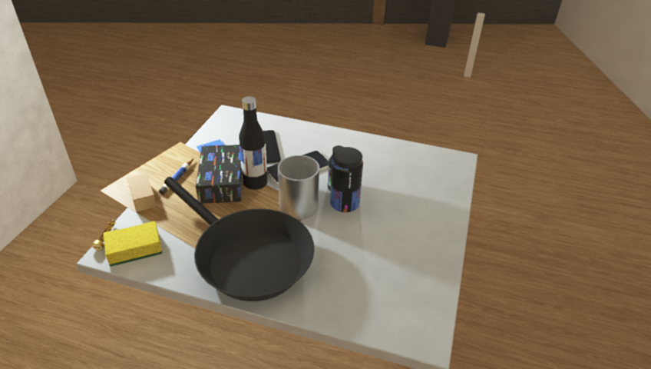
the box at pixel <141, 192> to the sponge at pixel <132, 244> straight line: 0.160 meters
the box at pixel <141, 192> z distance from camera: 1.162 meters
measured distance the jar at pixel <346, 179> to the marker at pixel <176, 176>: 0.430 meters
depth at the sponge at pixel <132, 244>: 1.043 meters
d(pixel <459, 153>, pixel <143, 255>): 0.837 meters
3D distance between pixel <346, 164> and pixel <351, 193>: 0.081 meters
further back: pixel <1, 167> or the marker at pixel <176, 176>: pixel <1, 167>
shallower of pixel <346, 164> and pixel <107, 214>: pixel <346, 164>
